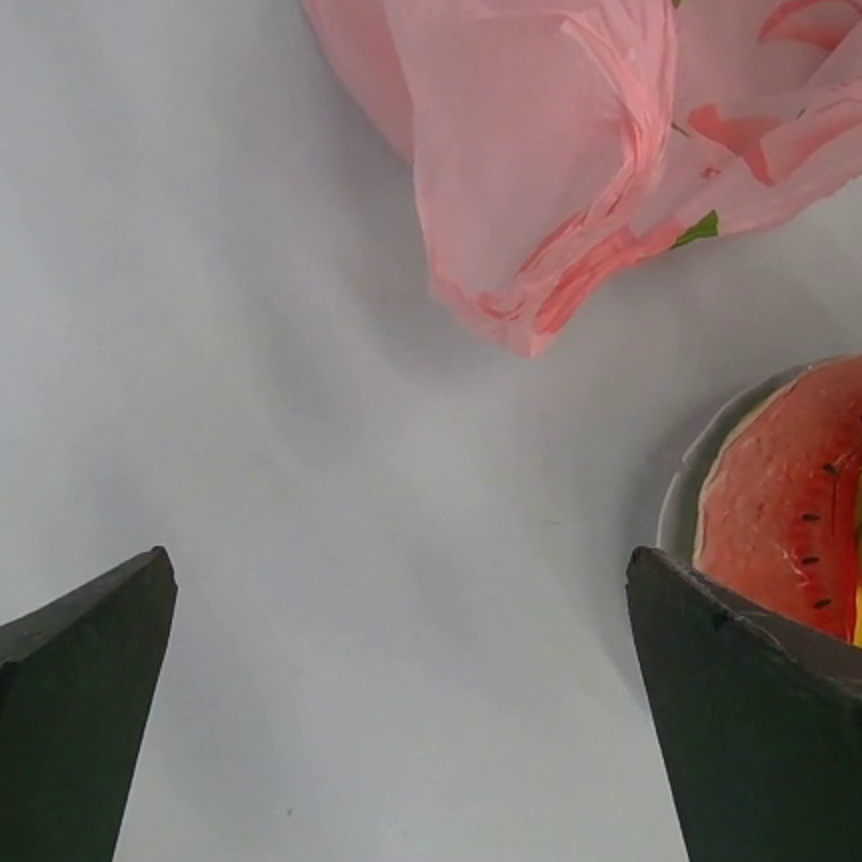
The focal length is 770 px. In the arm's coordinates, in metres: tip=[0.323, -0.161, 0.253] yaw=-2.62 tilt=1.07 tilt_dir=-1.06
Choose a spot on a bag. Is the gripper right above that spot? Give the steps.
Bag: at (585, 131)
Where the gripper would land: (396, 593)
Gap right in the picture ≈ 0.049 m
Gap up in the picture ≈ 0.111 m
Picture right, in the arm's axes = (cos(yaw), sin(yaw)) = (cos(-2.62), sin(-2.62)) = (-0.867, -0.498)
Picture up, in the arm's axes = (-sin(yaw), cos(yaw)) = (0.498, -0.867)
Move = gap right × picture right + gap up × picture up = 0.049 × (-0.867, -0.498) + 0.111 × (0.498, -0.867) = (0.013, -0.121) m
Goal = tip + move = (0.323, -0.161) + (0.013, -0.121) = (0.336, -0.282) m
Distance to move = √(0.013² + (-0.121)²) = 0.122 m
Lined up (within 0.02 m)? 0.122 ≥ 0.02, so no
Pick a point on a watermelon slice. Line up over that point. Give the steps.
Watermelon slice: at (781, 491)
Where the gripper would land: (396, 593)
Gap right in the picture ≈ 0.161 m
Gap up in the picture ≈ 0.040 m
Picture right, in the arm's axes = (cos(yaw), sin(yaw)) = (cos(-2.62), sin(-2.62)) = (-0.867, -0.498)
Picture up, in the arm's axes = (-sin(yaw), cos(yaw)) = (0.498, -0.867)
Move = gap right × picture right + gap up × picture up = 0.161 × (-0.867, -0.498) + 0.040 × (0.498, -0.867) = (-0.120, -0.115) m
Goal = tip + move = (0.323, -0.161) + (-0.120, -0.115) = (0.203, -0.276) m
Distance to move = √((-0.120)² + (-0.115)²) = 0.166 m
Lined up to begin with (within 0.02 m)? 0.166 ≥ 0.02, so no
